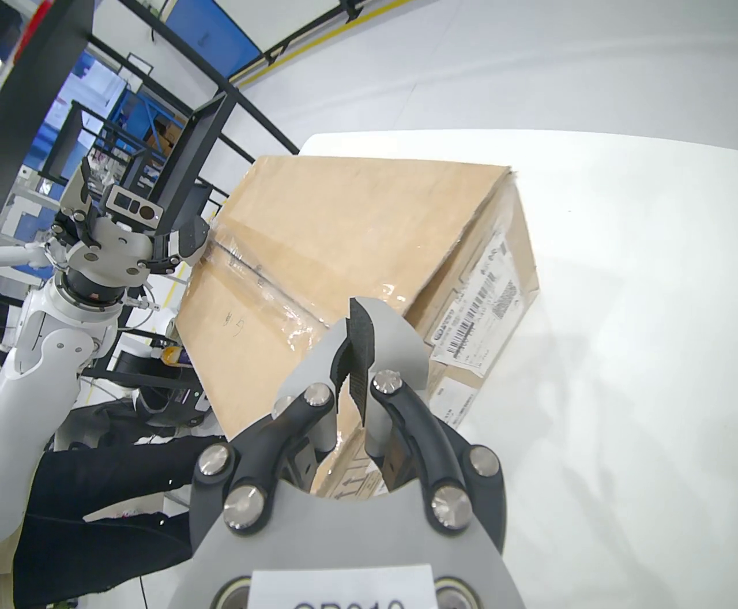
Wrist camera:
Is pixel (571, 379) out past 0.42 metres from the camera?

no

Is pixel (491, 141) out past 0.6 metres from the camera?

no

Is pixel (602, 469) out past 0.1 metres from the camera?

yes

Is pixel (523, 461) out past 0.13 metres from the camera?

yes

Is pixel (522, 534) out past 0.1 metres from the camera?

yes

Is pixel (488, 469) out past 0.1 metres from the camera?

no

